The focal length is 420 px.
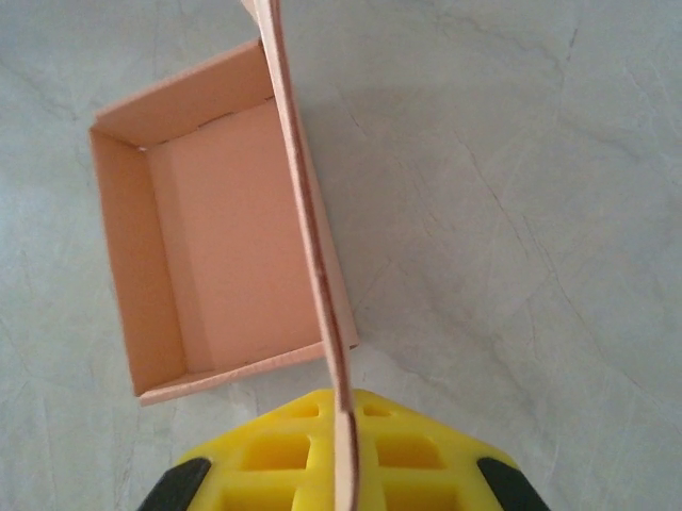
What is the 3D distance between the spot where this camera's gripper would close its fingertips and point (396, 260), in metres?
0.129

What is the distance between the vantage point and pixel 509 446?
0.189 metres

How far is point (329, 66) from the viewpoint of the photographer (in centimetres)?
24.0

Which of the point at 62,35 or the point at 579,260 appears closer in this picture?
the point at 579,260

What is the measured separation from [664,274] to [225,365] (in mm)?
217

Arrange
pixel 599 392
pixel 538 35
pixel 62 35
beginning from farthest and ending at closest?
1. pixel 62 35
2. pixel 538 35
3. pixel 599 392

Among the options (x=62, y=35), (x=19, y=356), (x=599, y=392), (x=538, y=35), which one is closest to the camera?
(x=599, y=392)

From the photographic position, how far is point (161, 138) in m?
0.251

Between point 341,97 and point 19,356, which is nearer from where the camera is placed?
point 341,97

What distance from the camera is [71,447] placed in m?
0.250

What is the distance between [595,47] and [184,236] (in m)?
0.238

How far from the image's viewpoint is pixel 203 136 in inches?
9.84

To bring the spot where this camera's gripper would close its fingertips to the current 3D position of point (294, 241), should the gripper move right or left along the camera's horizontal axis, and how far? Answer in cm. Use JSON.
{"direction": "left", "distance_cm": 2.4}

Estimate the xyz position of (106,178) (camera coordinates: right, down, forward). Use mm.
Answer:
(-125, -43, 226)

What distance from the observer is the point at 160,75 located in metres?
0.272

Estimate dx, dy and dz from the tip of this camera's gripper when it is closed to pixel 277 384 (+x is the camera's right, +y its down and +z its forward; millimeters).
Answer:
(-32, 33, 129)

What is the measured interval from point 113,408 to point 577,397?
0.249 m

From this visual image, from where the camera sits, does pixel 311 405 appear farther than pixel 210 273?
No

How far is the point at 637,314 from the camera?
0.600ft

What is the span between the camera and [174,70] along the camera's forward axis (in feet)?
0.884

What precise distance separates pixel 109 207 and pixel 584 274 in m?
0.240

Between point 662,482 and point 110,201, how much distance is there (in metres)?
0.289

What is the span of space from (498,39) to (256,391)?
22.5cm

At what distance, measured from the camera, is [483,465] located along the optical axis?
0.061m

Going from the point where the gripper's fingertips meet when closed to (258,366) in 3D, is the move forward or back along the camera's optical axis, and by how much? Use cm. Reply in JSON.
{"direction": "forward", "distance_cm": 9.3}

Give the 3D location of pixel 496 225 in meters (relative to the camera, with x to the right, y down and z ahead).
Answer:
(0.078, -0.016, 0.204)

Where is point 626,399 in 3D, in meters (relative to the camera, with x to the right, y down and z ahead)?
(0.126, 0.062, 0.180)
